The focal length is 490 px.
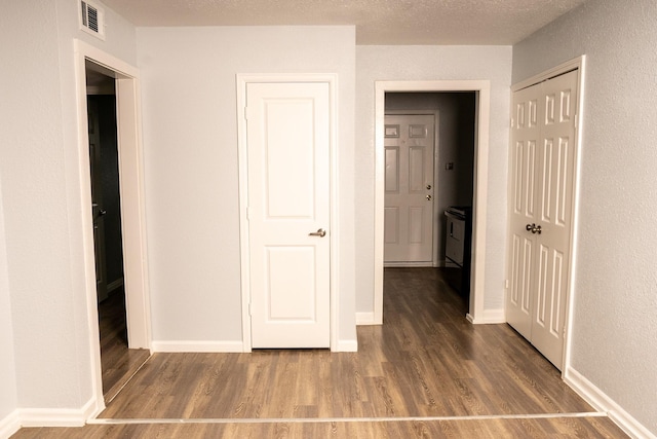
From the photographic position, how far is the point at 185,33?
3.50 metres

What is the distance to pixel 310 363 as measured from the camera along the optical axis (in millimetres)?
3506

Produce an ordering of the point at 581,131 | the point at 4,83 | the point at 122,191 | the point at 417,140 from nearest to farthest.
the point at 4,83 < the point at 581,131 < the point at 122,191 < the point at 417,140

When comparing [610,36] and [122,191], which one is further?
[122,191]

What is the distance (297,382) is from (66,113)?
6.88 feet

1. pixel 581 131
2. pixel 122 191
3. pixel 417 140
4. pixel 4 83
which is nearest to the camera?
pixel 4 83

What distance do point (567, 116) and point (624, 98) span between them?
0.59 meters

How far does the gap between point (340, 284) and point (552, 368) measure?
62.8 inches

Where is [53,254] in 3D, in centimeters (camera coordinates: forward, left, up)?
(257, 145, -18)

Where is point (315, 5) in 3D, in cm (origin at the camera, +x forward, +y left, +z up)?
(303, 8, 133)

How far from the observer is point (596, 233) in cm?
287

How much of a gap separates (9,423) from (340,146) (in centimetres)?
260

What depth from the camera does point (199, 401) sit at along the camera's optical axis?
2.95 m

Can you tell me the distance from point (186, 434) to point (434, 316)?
2671mm

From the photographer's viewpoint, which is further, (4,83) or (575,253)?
(575,253)

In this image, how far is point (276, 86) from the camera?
3514mm

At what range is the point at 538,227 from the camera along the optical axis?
361cm

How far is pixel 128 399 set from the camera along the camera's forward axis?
9.83 feet

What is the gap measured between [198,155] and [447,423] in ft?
7.97

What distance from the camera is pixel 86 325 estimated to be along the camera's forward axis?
107 inches

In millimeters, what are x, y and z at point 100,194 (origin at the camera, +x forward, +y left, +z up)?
(5070, 2379, 257)

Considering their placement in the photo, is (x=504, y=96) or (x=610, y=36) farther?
(x=504, y=96)

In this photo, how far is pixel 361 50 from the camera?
4.14m
